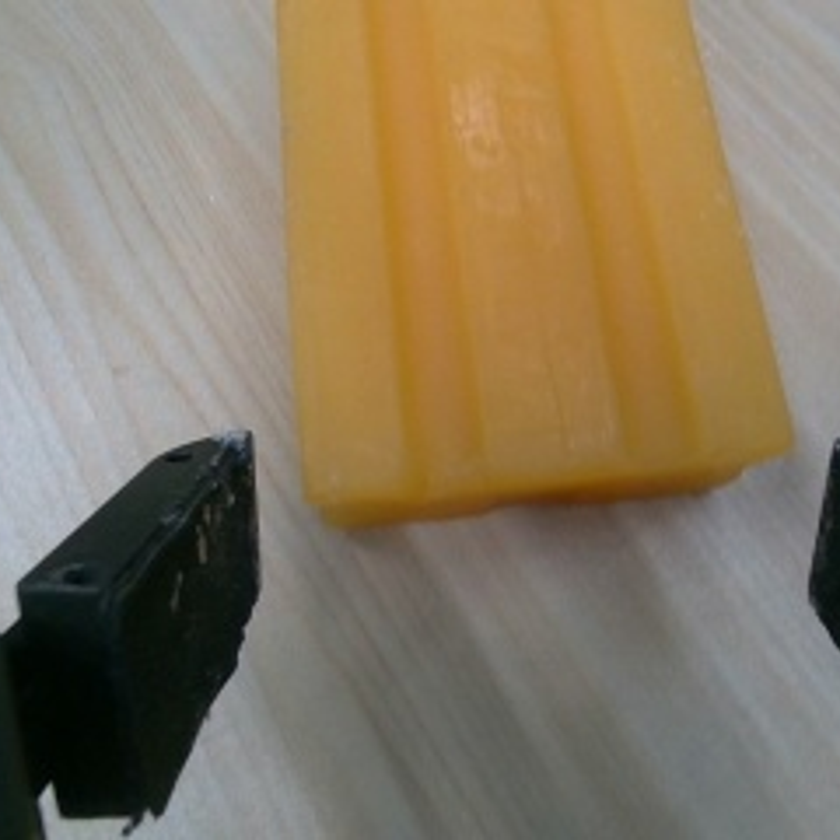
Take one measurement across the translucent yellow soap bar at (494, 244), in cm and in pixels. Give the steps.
Physical span ≈ 7.0 cm
Endpoints: (290, 265), (736, 221)
Span in pixels = √((736 − 290)² + (265 − 221)²) = 448 px
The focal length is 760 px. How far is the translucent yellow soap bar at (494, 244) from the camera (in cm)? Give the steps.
Distance from the camera = focal length × physical span ÷ span in pixels = 760 × 7.0 ÷ 448 = 11.9 cm
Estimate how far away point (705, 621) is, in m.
0.134
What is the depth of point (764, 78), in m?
0.164
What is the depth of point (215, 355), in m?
0.141
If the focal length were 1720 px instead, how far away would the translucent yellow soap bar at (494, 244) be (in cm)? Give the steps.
Distance from the camera = focal length × physical span ÷ span in pixels = 1720 × 7.0 ÷ 448 = 26.9 cm
